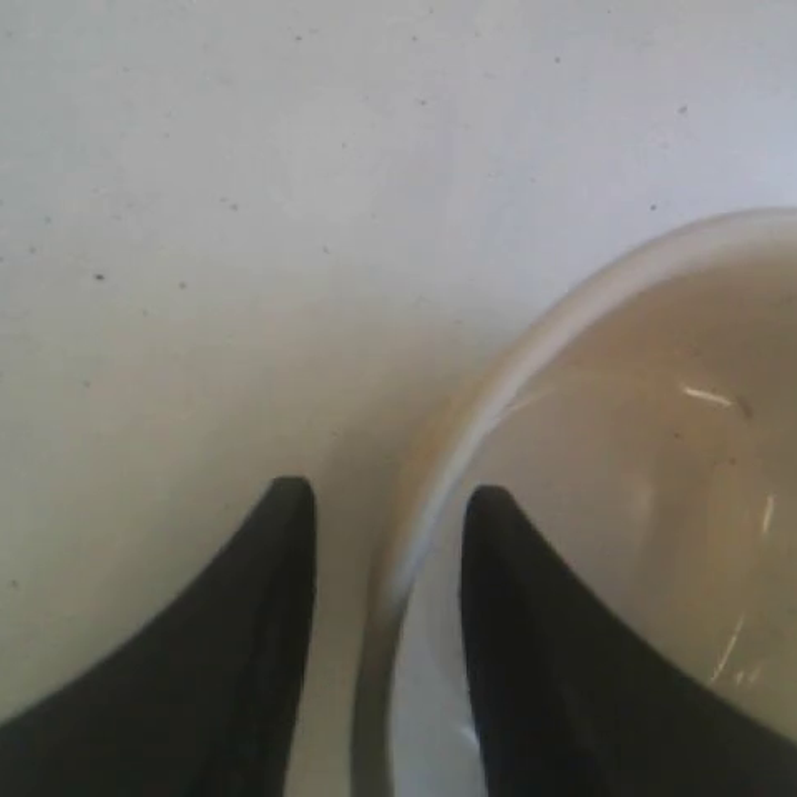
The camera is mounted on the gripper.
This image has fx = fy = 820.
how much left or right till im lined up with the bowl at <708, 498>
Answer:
Right by 2.4 in.
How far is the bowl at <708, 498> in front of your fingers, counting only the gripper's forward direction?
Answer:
Approximately 1.7 in.
